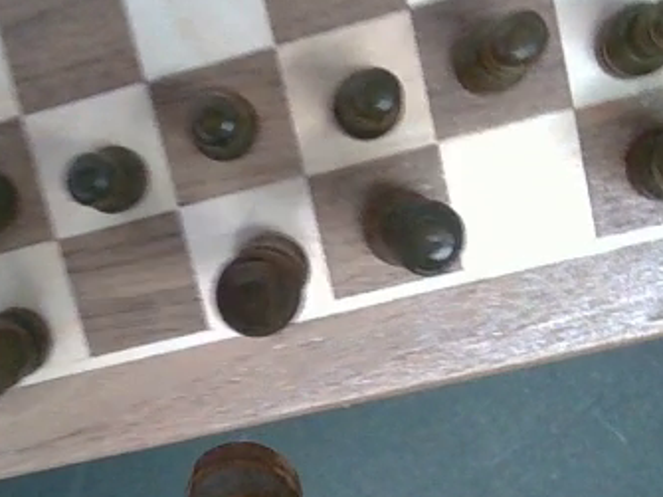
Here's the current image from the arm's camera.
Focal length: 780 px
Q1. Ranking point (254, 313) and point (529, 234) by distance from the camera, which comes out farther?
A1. Point (529, 234).

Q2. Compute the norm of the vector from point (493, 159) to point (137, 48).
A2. Approximately 8.5 centimeters.

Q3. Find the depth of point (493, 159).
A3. Approximately 18.4 centimeters.

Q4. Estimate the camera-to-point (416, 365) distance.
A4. Approximately 18.7 centimeters.

